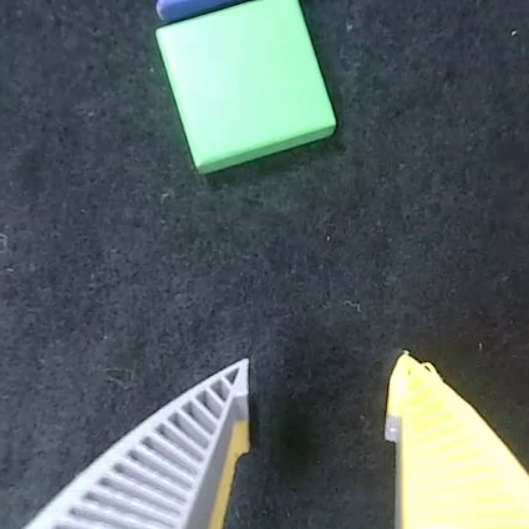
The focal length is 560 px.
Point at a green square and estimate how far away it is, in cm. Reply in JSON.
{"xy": [244, 84], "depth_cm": 14.8}
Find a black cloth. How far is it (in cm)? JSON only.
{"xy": [522, 187], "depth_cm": 15.5}
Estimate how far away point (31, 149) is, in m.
0.162
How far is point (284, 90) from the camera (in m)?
0.148
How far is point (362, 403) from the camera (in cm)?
15.3
